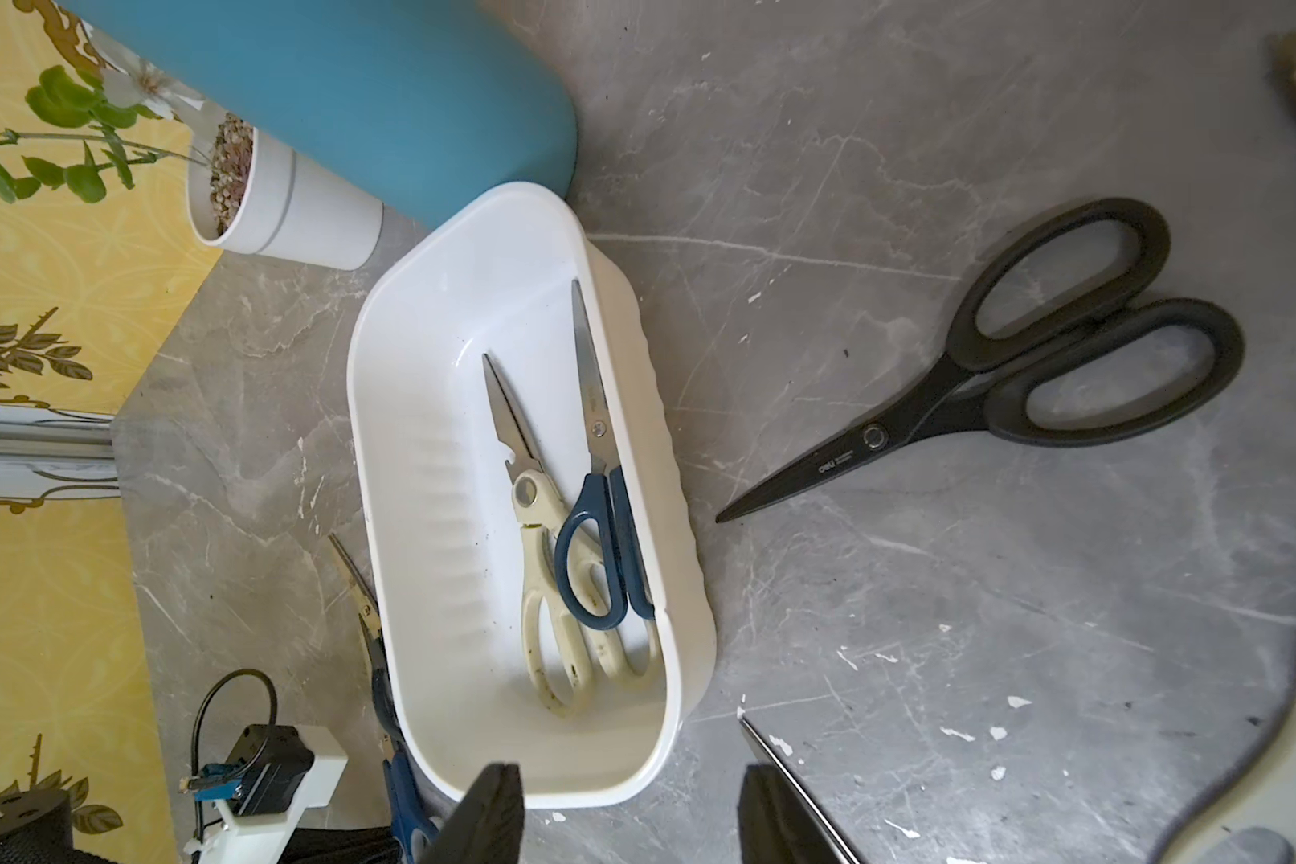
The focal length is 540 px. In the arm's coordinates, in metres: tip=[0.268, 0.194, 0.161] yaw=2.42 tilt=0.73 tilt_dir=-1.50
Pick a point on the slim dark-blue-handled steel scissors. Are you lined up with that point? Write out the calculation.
Slim dark-blue-handled steel scissors: at (606, 500)
Where the gripper would land, going straight down: (820, 621)
Error right in the image ≈ -0.093 m
Error up in the image ≈ 0.046 m
Image right, in the arm's axes = (cos(yaw), sin(yaw)) = (cos(2.42), sin(2.42)) = (-0.751, 0.661)
Image up, in the arm's axes = (-sin(yaw), cos(yaw)) = (-0.661, -0.751)
Move = error right × image right + error up × image up = -0.093 × (-0.751, 0.661) + 0.046 × (-0.661, -0.751) = (0.039, -0.096) m
New position = tip + move = (0.268, 0.194) + (0.039, -0.096) = (0.307, 0.098) m
Distance to move = √(0.039² + (-0.096)²) = 0.104 m
Lined up (within 0.02 m)? 0.104 ≥ 0.02, so no
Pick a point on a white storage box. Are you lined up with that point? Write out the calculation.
White storage box: at (477, 292)
Where the gripper would land, going straight down: (820, 621)
Error right in the image ≈ -0.170 m
Error up in the image ≈ 0.151 m
Image right, in the arm's axes = (cos(yaw), sin(yaw)) = (cos(2.42), sin(2.42)) = (-0.751, 0.661)
Image up, in the arm's axes = (-sin(yaw), cos(yaw)) = (-0.661, -0.751)
Move = error right × image right + error up × image up = -0.170 × (-0.751, 0.661) + 0.151 × (-0.661, -0.751) = (0.028, -0.226) m
New position = tip + move = (0.268, 0.194) + (0.028, -0.226) = (0.296, -0.032) m
Distance to move = √(0.028² + (-0.226)²) = 0.228 m
Lined up (within 0.02 m)? 0.228 ≥ 0.02, so no
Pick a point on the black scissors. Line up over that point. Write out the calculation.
Black scissors: at (1093, 323)
Where the gripper would land, going straight down: (820, 621)
Error right in the image ≈ 0.089 m
Error up in the image ≈ 0.103 m
Image right, in the arm's axes = (cos(yaw), sin(yaw)) = (cos(2.42), sin(2.42)) = (-0.751, 0.661)
Image up, in the arm's axes = (-sin(yaw), cos(yaw)) = (-0.661, -0.751)
Move = error right × image right + error up × image up = 0.089 × (-0.751, 0.661) + 0.103 × (-0.661, -0.751) = (-0.135, -0.019) m
New position = tip + move = (0.268, 0.194) + (-0.135, -0.019) = (0.133, 0.175) m
Distance to move = √((-0.135)² + (-0.019)²) = 0.136 m
Already lined up (within 0.02 m)? 0.136 ≥ 0.02, so no
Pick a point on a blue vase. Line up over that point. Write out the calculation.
Blue vase: at (402, 88)
Where the gripper would land, going straight down: (820, 621)
Error right in the image ≈ -0.130 m
Error up in the image ≈ 0.195 m
Image right, in the arm's axes = (cos(yaw), sin(yaw)) = (cos(2.42), sin(2.42)) = (-0.751, 0.661)
Image up, in the arm's axes = (-sin(yaw), cos(yaw)) = (-0.661, -0.751)
Move = error right × image right + error up × image up = -0.130 × (-0.751, 0.661) + 0.195 × (-0.661, -0.751) = (-0.031, -0.232) m
New position = tip + move = (0.268, 0.194) + (-0.031, -0.232) = (0.237, -0.038) m
Distance to move = √((-0.031)² + (-0.232)²) = 0.234 m
Already lined up (within 0.02 m)? 0.234 ≥ 0.02, so no
